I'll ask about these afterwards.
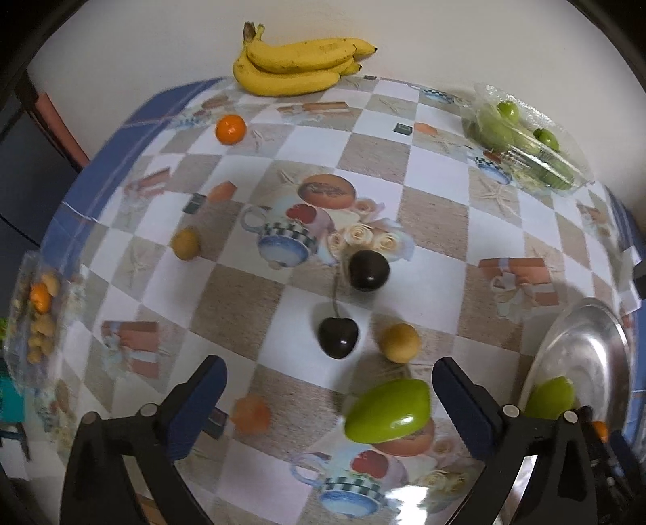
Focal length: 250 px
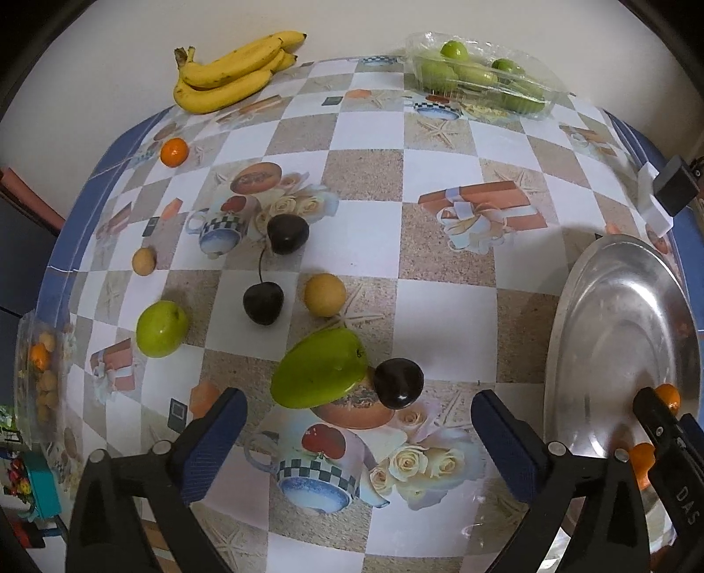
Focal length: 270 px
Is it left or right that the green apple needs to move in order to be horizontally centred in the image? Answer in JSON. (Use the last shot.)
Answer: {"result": "right"}
